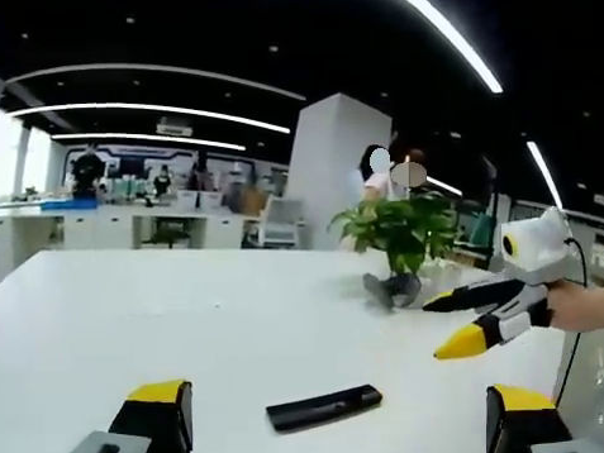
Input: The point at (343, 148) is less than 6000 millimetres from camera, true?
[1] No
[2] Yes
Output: 2
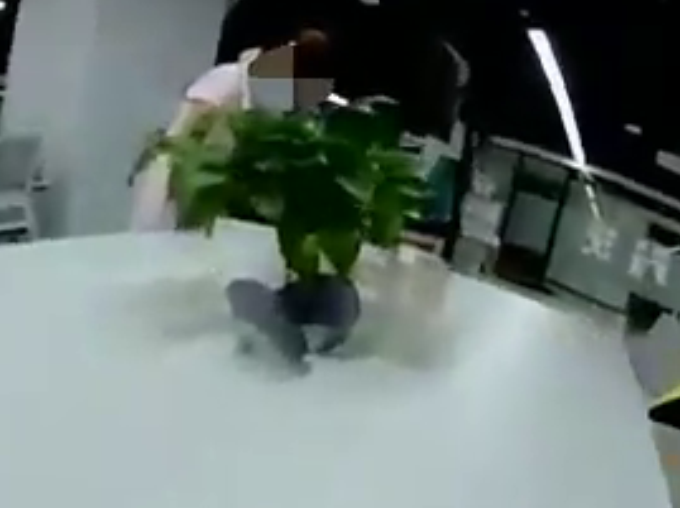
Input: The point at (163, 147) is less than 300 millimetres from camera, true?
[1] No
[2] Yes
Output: 1
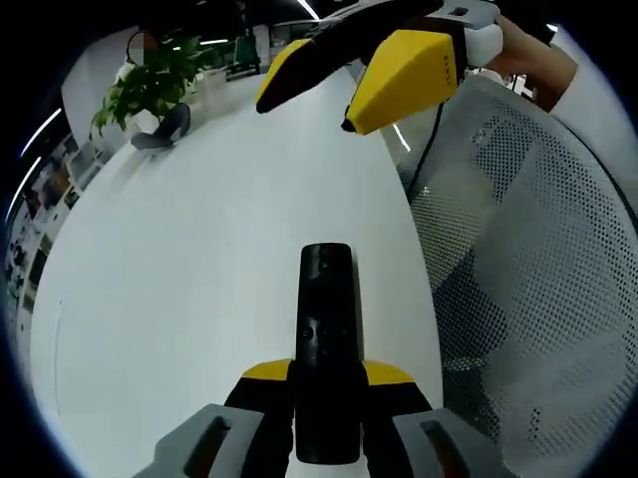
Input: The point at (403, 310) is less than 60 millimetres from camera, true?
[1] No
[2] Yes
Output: 1
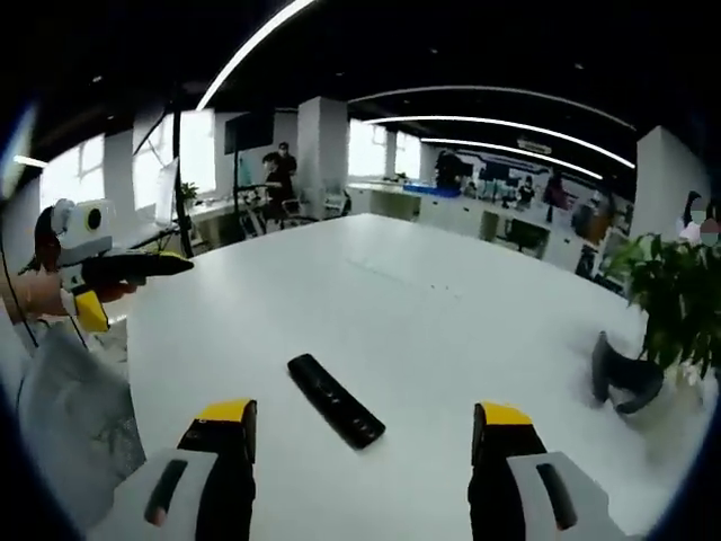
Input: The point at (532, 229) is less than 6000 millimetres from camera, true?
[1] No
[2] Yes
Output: 2
